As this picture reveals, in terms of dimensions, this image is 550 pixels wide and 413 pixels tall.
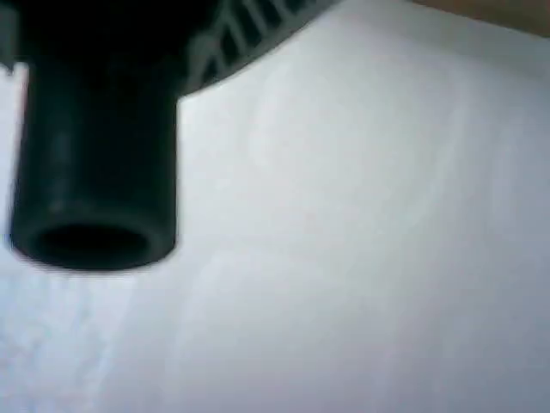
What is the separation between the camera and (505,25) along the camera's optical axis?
0.769 feet

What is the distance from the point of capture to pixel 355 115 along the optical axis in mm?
237

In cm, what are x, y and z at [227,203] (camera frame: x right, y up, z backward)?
(-2.6, -0.2, -23.8)

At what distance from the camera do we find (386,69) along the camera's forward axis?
9.24 inches

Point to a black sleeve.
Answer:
(94, 172)

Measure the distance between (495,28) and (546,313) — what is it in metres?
0.188

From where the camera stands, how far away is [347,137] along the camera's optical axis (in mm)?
238

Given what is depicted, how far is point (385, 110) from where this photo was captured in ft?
0.779

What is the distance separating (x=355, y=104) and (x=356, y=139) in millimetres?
21

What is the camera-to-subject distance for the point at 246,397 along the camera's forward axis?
254 mm

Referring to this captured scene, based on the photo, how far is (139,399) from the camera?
250 millimetres

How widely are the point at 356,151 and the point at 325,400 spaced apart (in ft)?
0.533

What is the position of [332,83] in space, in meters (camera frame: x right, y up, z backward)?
(0.037, 0.070, -0.234)

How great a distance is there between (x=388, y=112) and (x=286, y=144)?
0.065m

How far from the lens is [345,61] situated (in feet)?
0.762
